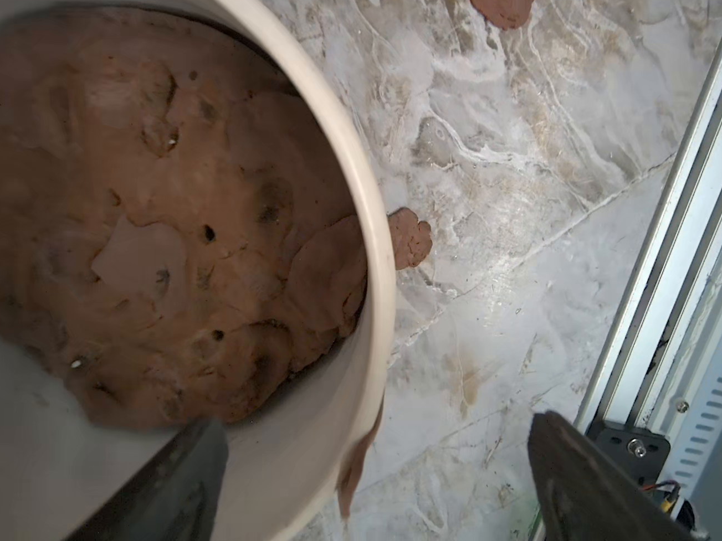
**Question:** What's the distance between the gripper's fingertips and the brown strip at (353, 469)? Use centimeters. No need to be exact. Reply in plain English.
**Answer:** approx 3 centimeters

**Question:** depth from camera for the soil at (113, 222)
Use centimeters. No need to be exact. Reply in plain English.
**Answer:** Maybe 15 centimeters.

**Question:** Looking at the wrist camera feed, what's the up/down separation between the soil at (113, 222) and the gripper's pointing line? Use centimeters. No need to be exact. Reply in plain English.
**Answer:** It's 2 centimeters up.

**Question:** What's the lateral misalignment of the soil at (113, 222) relative to the jaws? Use centimeters. No need to be exact. Reply in plain English.
**Answer:** It comes to 11 centimeters left.

